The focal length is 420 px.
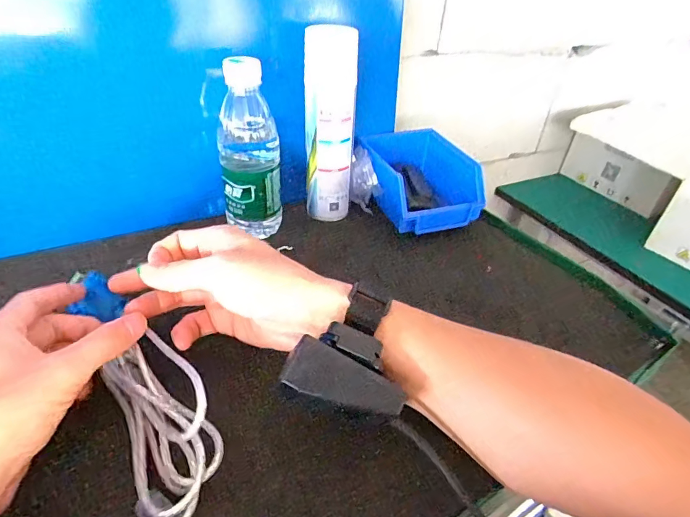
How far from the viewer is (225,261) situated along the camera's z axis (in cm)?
27.6

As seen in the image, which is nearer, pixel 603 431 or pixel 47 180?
pixel 603 431

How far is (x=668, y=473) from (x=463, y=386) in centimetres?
10.7

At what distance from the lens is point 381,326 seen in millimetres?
268

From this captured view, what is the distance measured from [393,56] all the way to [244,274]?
14.11 inches

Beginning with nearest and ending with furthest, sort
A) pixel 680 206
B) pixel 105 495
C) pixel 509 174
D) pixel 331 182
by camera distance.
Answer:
pixel 105 495 < pixel 331 182 < pixel 680 206 < pixel 509 174

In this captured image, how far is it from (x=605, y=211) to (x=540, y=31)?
0.832 m

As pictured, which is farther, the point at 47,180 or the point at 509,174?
the point at 509,174

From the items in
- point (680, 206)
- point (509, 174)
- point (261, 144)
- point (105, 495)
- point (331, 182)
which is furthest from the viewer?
point (509, 174)

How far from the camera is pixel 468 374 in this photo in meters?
0.258

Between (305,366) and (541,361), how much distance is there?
0.479 ft

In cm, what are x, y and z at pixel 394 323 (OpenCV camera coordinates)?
(3.1, 4.1, 26.7)

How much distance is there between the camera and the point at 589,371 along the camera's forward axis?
0.845ft

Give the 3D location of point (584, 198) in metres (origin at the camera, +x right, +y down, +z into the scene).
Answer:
(0.464, -0.115, 0.818)

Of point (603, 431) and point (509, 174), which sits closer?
point (603, 431)

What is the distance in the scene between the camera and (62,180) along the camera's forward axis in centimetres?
43.8

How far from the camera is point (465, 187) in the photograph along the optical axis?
1.583ft

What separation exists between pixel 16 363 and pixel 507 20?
153.4cm

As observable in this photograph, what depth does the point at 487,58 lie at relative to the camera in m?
1.041

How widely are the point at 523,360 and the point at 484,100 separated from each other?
0.968 meters

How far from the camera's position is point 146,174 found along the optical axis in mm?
474

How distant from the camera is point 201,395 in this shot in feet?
0.763

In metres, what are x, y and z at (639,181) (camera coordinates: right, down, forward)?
(0.538, -0.141, 0.771)
